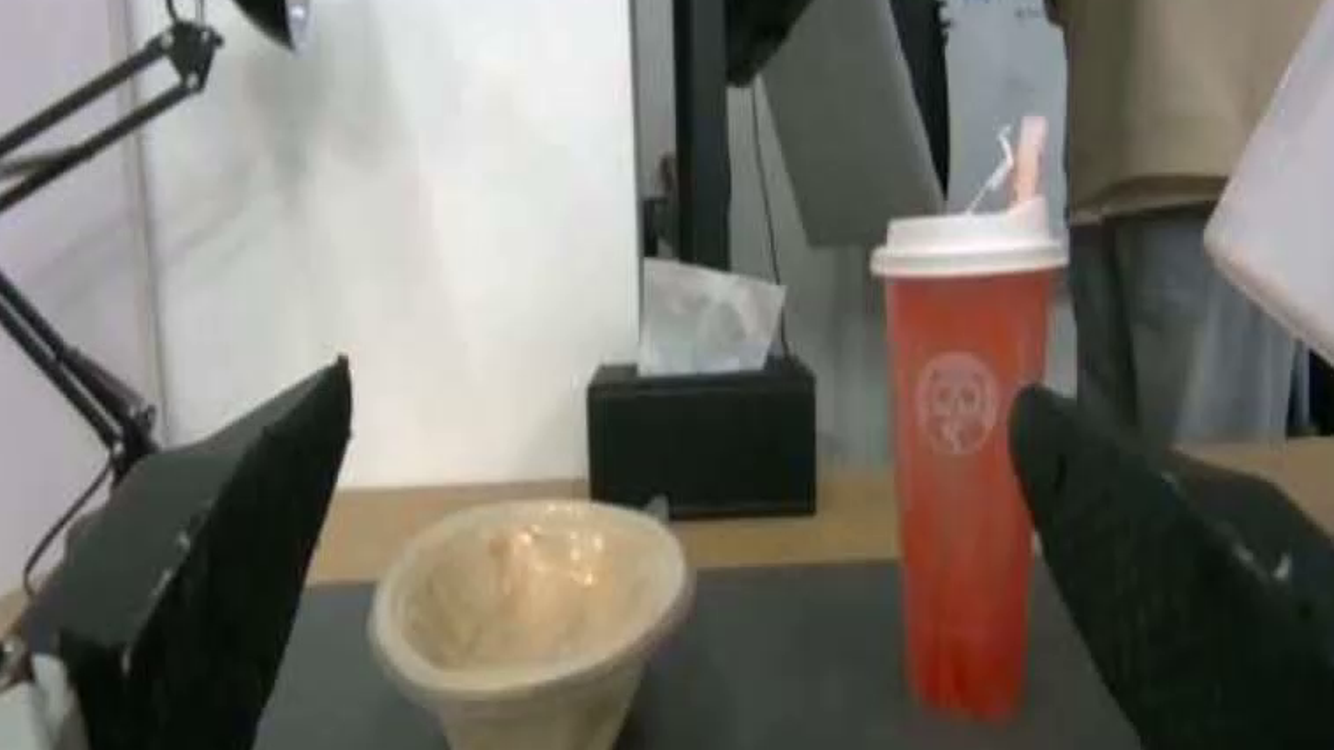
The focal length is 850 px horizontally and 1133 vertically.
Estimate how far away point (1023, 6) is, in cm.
279.1
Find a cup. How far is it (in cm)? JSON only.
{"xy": [967, 277], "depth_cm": 38.7}
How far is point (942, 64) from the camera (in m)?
1.937
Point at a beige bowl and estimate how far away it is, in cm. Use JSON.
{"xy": [521, 617], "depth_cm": 48.4}
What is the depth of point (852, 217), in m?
1.981
